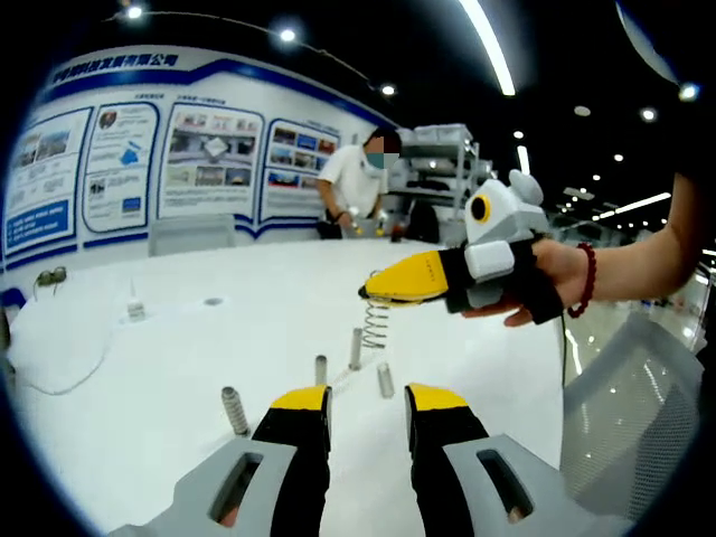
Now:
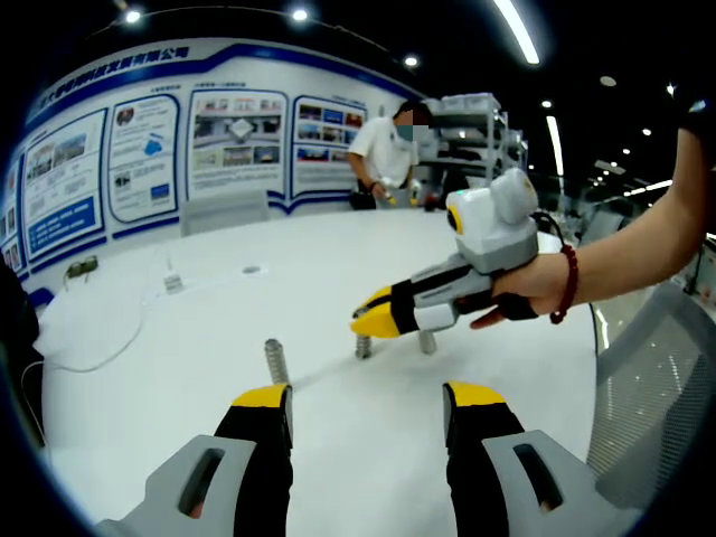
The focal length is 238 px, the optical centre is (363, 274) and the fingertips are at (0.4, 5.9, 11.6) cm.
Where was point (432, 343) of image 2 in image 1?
[389, 388]
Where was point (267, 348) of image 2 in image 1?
[224, 395]
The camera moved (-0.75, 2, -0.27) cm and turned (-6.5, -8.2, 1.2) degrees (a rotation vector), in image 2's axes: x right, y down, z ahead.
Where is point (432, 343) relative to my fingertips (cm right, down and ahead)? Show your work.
Match in image 1: (389, 388)
Lens distortion: too large to triangulate
Depth: about 25.8 cm
Right of the camera: about 8.0 cm
Down from the camera: about 8.0 cm
Offset = (right, down, depth) - fingertips = (8.0, 8.0, 25.8) - (0.4, 5.9, 11.6) = (7.6, 2.1, 14.2) cm
Would the fingertips close on that exact spot? no
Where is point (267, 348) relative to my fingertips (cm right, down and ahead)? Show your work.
Match in image 1: (224, 395)
Lens distortion: too large to triangulate
Depth: about 17.0 cm
Right of the camera: about -7.5 cm
Down from the camera: about 5.8 cm
Offset = (right, down, depth) - fingertips = (-7.5, 5.8, 17.0) - (0.4, 5.9, 11.6) = (-7.9, -0.1, 5.4) cm
Would the fingertips close on that exact spot? no
